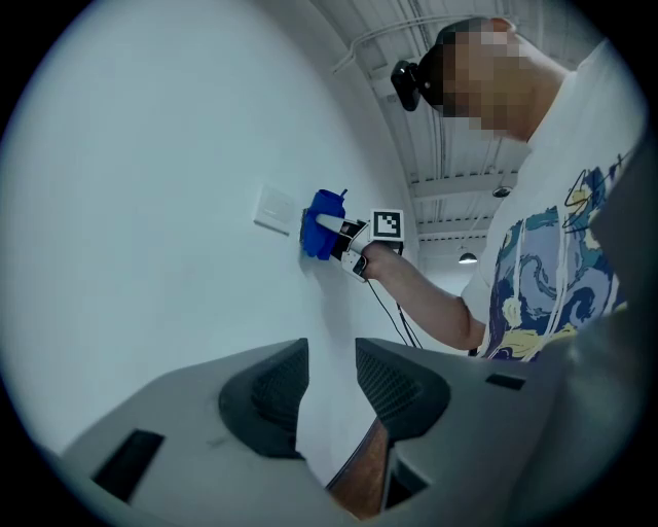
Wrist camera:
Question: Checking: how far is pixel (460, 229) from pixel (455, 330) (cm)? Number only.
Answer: 396.0

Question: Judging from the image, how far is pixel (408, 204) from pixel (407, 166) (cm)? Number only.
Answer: 58.1

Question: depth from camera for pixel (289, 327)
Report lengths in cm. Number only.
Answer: 33.0

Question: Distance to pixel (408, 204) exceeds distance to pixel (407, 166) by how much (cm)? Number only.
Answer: 30.1

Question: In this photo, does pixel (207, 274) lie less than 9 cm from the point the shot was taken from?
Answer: Nope

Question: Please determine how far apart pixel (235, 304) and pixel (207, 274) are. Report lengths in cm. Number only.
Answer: 7.0

